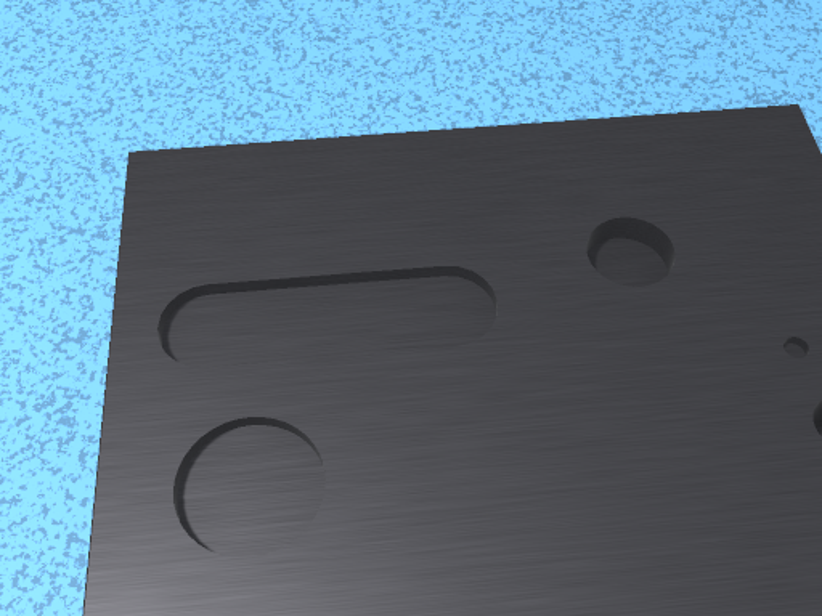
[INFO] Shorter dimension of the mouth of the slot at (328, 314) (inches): 1.0
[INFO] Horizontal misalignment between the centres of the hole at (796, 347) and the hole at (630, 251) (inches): 2.0
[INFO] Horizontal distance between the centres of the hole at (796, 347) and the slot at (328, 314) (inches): 4.8
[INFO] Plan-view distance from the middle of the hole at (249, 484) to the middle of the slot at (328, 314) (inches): 2.0
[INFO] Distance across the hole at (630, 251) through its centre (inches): 1.0
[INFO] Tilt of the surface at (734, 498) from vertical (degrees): 90
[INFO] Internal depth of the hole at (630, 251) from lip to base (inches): 0.4
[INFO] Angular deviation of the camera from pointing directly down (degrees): 35
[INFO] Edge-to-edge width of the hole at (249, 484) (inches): 1.4
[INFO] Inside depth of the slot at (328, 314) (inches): 0.2
